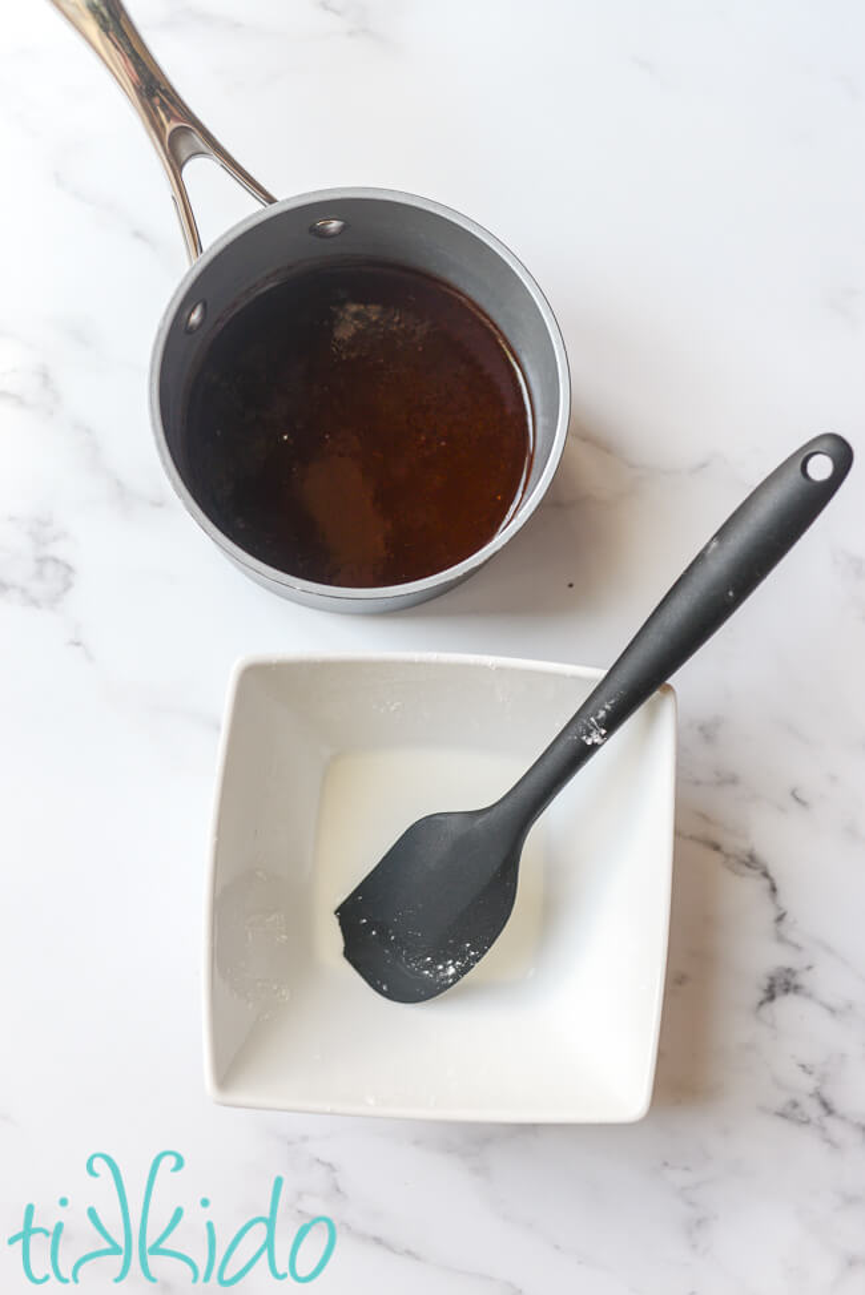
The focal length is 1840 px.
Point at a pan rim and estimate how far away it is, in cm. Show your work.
Position in the image: (361, 590)
Endpoints: (325, 192), (397, 602)
Size in pixels = sqrt((397 - 325)**2 + (602 - 192)**2) = 416 px
Actual size ~ 15.4 cm
Distance from the camera = focal length * actual size / size in pixels = 1840 * 15.4 / 416 = 68.1 cm
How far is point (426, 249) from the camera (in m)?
0.722
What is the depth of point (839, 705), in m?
0.770
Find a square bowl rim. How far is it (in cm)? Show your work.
Position in the image: (209, 886)
Endpoints: (397, 1117), (433, 654)
Size in pixels = sqrt((433 - 397)**2 + (1117 - 654)**2) = 464 px
Actual size ~ 17.6 cm
Distance from the camera = focal length * actual size / size in pixels = 1840 * 17.6 / 464 = 69.8 cm
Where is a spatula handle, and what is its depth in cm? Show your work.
Position in the image: (693, 610)
Endpoints: (515, 813), (843, 440)
Size in pixels = sqrt((843 - 515)**2 + (813 - 440)**2) = 497 px
Actual size ~ 17.5 cm
Distance from the camera = focal length * actual size / size in pixels = 1840 * 17.5 / 497 = 64.8 cm
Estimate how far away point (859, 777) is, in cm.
76.7
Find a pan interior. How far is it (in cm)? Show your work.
Position in the image: (358, 243)
Endpoints: (159, 343), (534, 295)
Size in pixels = sqrt((534 - 159)**2 + (343 - 295)**2) = 378 px
Actual size ~ 14.6 cm
Distance from the camera = focal length * actual size / size in pixels = 1840 * 14.6 / 378 = 71.1 cm
